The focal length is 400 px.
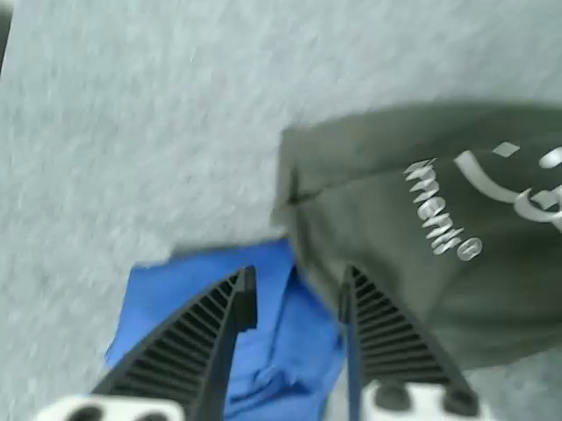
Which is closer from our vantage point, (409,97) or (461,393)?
(461,393)

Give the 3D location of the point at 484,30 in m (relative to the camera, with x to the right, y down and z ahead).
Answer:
(0.157, -0.140, 0.305)

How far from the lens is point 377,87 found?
1.035 feet

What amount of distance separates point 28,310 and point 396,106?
35.9 cm

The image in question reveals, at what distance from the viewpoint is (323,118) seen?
12.63 inches

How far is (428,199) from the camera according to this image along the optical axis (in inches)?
11.55

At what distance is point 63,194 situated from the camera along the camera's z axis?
362mm

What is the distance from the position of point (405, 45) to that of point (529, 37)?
90 millimetres

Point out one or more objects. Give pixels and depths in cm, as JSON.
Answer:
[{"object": "dark green shirt", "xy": [412, 238], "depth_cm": 29.1}, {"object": "blue shirt", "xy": [185, 284], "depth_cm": 27.0}]

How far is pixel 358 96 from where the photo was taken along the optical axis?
31.8cm

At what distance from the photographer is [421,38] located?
315 millimetres

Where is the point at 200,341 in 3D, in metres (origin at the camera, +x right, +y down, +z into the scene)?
(-0.019, 0.032, 0.098)

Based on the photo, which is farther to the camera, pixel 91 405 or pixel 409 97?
pixel 409 97

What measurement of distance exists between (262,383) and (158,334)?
0.646 ft

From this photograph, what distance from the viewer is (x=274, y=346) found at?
0.25m

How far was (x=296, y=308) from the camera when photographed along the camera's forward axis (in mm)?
257

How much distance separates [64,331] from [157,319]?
5.08 inches

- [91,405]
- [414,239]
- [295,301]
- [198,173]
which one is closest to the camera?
[91,405]
